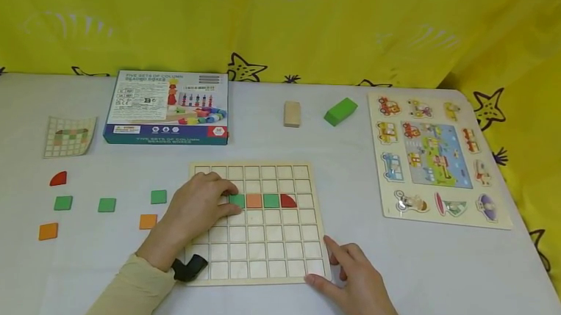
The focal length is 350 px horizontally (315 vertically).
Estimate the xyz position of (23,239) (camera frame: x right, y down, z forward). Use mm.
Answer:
(-393, 141, 508)

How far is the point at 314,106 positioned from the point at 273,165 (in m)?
0.171

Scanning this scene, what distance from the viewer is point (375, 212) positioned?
623 millimetres

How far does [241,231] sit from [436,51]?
0.497 m

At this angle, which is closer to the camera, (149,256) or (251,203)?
(149,256)

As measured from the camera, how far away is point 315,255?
0.574 m

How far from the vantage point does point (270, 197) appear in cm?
60.7

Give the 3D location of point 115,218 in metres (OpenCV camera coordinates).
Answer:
(-0.267, 0.110, 0.549)

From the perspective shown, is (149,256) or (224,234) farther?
(224,234)

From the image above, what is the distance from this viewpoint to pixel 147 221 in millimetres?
554

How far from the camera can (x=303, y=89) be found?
733 millimetres

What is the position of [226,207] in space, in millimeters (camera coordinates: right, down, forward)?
(-87, 89, 559)

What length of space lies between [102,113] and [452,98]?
72.2cm

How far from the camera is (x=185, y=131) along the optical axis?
0.614m

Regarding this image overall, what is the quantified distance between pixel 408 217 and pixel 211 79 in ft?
1.488

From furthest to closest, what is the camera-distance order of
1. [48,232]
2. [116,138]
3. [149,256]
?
[116,138]
[48,232]
[149,256]

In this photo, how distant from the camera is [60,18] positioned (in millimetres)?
500

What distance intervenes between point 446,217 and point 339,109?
27.6cm

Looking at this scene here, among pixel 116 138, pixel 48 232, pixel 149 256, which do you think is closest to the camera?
pixel 149 256

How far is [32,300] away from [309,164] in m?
0.483

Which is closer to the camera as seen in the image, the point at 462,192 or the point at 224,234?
the point at 224,234

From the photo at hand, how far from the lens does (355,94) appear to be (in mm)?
740

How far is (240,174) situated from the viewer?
2.028 feet
